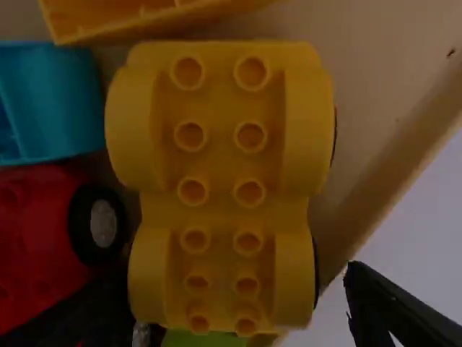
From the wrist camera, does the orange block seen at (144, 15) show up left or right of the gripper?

left

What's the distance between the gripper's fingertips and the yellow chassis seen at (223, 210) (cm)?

2.9

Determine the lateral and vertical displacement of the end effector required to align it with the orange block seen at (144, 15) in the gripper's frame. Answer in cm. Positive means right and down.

(-2.4, -7.8)

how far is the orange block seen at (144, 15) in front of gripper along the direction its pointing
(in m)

0.011

